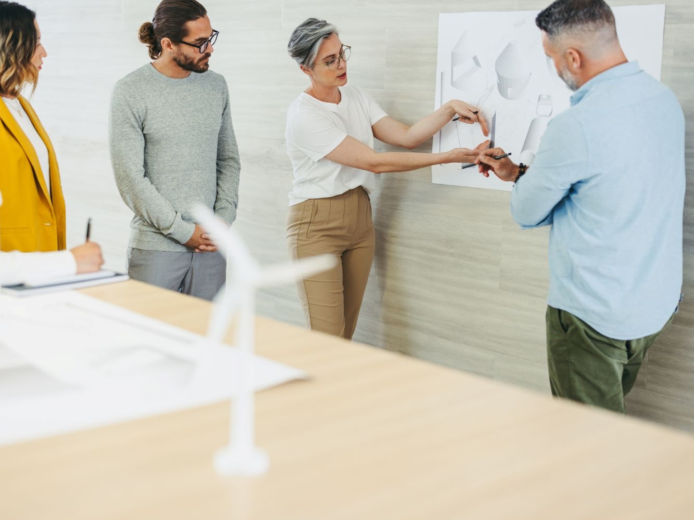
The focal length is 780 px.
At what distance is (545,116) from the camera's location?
2937 millimetres

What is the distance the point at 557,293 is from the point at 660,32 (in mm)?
976

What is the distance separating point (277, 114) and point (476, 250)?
4.17ft

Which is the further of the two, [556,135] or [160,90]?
[160,90]

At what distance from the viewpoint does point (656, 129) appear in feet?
7.08

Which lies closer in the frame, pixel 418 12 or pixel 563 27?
pixel 563 27

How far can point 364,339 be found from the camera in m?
3.77

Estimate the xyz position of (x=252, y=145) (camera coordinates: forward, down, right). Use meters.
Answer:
(4.01, -0.59, -0.48)

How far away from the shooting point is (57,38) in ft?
16.9

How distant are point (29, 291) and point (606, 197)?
151 centimetres

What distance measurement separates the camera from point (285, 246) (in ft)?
13.0

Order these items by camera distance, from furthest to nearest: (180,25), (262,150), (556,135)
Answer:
(262,150)
(180,25)
(556,135)

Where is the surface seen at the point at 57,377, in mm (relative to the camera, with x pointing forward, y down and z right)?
(1232, 186, -460)

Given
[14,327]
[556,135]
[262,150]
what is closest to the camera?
[14,327]

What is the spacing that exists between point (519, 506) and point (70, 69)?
487cm

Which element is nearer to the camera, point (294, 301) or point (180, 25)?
point (180, 25)

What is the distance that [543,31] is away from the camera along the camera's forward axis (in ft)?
7.58

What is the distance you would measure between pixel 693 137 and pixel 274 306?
2232mm

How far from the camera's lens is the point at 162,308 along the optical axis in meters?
1.69

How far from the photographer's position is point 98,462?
1.00 m

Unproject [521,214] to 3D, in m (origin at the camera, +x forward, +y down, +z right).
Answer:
(2.33, -0.14, 0.52)

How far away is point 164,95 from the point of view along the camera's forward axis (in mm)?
2933

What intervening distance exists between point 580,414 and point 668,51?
5.99 ft
